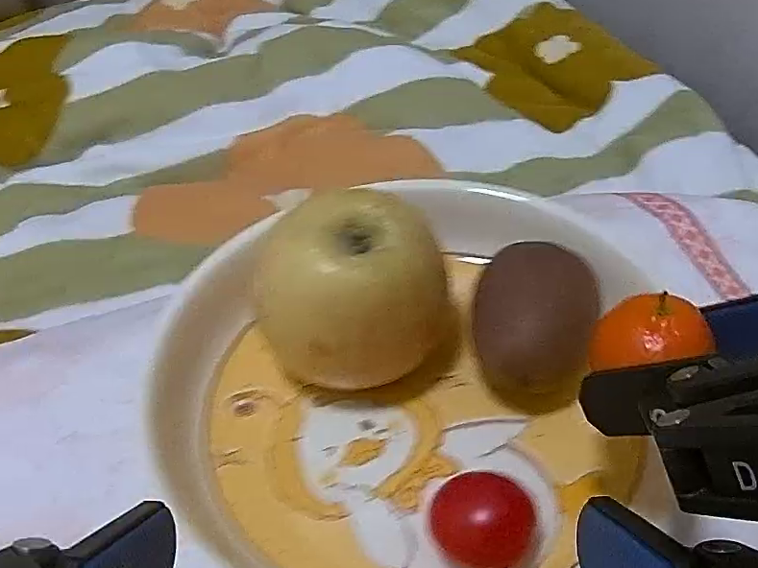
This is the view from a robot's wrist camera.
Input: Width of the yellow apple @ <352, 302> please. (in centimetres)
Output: 6.7 centimetres
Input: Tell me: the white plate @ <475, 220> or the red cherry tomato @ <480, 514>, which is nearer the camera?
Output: The red cherry tomato
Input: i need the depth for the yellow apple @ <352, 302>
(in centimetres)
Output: 23.5 centimetres
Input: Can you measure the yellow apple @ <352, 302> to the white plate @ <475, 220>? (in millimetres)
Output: 96 millimetres
